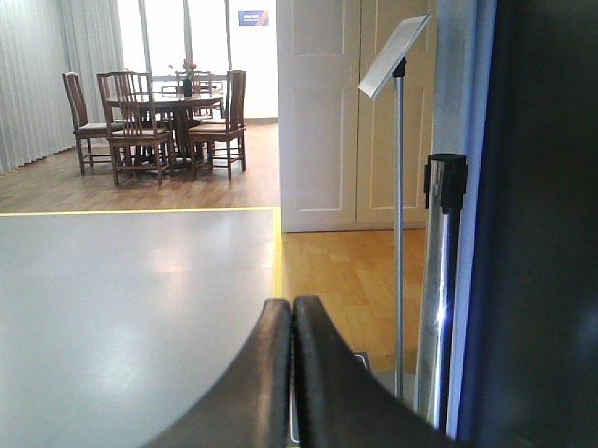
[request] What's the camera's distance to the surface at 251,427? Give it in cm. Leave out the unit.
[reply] 6.7
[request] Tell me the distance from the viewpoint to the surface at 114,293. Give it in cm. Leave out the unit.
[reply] 245.1
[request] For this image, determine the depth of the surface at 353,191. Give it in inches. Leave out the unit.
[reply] 124.3
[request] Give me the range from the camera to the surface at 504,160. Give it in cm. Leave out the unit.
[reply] 86.9
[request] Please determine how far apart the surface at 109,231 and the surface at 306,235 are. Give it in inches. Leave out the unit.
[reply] 54.1
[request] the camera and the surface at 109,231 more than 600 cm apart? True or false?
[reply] False
